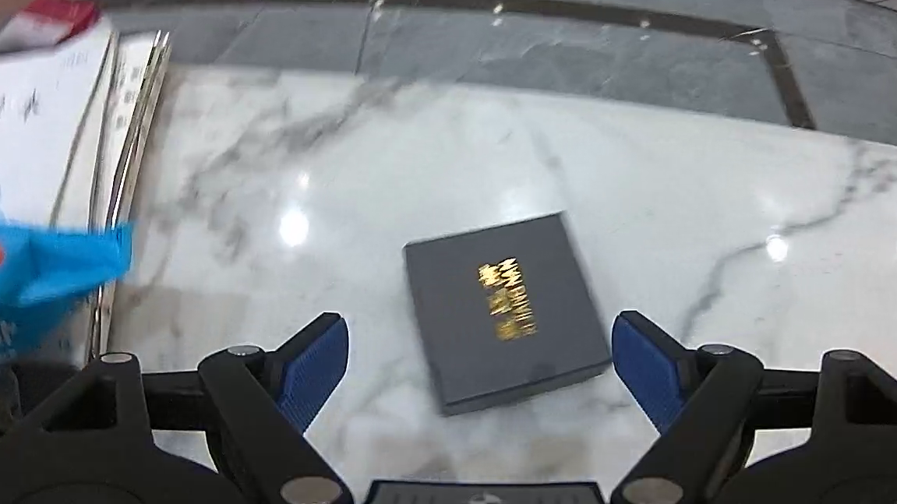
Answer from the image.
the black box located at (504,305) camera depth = 23.7 centimeters
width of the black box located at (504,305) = 7.3 centimeters
